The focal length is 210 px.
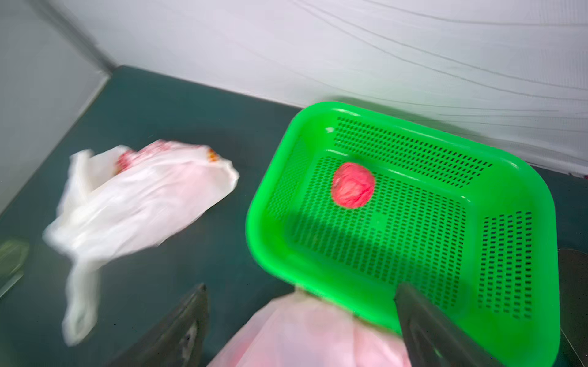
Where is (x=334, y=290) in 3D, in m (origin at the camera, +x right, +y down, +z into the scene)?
(0.047, 0.129, 0.259)

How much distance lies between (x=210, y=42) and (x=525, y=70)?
20.14 inches

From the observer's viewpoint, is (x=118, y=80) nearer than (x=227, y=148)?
No

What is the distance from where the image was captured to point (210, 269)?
0.360m

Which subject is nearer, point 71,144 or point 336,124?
point 336,124

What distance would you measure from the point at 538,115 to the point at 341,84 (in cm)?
31.1

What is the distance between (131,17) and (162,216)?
1.304 ft

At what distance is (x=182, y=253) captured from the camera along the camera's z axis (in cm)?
37.3

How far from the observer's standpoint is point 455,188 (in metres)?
0.369

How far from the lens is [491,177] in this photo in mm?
318

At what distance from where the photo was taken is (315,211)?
38.0 cm

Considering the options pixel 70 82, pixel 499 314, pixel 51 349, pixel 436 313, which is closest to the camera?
pixel 436 313

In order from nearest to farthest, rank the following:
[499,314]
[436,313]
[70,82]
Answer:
[436,313] < [499,314] < [70,82]

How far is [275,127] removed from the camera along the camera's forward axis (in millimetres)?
465

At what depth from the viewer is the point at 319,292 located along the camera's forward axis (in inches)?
10.06

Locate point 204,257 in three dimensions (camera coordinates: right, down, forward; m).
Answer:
(-0.166, 0.128, 0.369)

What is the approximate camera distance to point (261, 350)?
216 millimetres

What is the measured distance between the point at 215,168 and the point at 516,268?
1.464 ft

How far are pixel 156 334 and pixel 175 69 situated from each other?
0.598 m

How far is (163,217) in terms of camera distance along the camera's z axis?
12.09 inches

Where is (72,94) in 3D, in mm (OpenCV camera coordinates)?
(-535, -191, 489)

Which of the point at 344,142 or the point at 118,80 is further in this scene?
the point at 118,80

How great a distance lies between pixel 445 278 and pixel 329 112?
0.312 m
